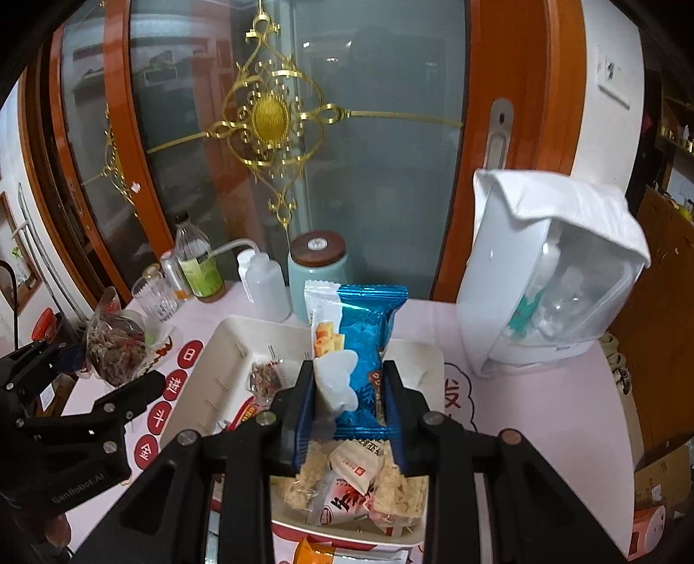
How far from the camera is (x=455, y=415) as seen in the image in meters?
0.332

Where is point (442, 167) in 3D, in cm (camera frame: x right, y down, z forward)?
(14.7, -20.4, 35.9)

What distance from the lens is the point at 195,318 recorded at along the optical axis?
0.477 m

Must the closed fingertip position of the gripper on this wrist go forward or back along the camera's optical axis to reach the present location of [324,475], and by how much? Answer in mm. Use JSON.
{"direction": "forward", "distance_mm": 107}

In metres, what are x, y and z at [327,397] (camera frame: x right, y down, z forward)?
(-0.008, 0.039, 0.100)

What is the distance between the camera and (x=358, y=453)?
0.845 ft

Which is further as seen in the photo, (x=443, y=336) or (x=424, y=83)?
(x=443, y=336)

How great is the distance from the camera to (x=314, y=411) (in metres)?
0.099

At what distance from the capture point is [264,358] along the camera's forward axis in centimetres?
40.6

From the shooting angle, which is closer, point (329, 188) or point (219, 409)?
point (219, 409)

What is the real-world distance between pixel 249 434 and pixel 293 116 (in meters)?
0.411

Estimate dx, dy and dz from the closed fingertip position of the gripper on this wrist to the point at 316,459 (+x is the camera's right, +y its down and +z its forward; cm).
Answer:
(-3.4, 13.3, 11.2)

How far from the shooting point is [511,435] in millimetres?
62

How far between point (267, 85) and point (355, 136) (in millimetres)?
162

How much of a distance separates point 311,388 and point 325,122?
14.99 inches

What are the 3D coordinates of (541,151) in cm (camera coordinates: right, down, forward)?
(28.5, -21.6, 26.6)

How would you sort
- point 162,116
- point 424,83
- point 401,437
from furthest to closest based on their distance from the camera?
point 162,116 > point 424,83 > point 401,437

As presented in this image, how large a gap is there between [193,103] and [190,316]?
42.0 centimetres

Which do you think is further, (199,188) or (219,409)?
(199,188)

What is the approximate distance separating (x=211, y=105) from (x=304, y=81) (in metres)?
0.168

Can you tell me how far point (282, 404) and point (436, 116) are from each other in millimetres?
400

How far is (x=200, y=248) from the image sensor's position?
17.16 inches

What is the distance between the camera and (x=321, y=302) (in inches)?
4.74

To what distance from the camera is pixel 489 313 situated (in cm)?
30.4

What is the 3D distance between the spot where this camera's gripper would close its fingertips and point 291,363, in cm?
29.0

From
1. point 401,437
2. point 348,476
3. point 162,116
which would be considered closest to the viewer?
point 401,437

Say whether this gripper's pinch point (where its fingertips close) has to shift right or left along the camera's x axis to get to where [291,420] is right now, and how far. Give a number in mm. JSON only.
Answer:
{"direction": "left", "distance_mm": 20}
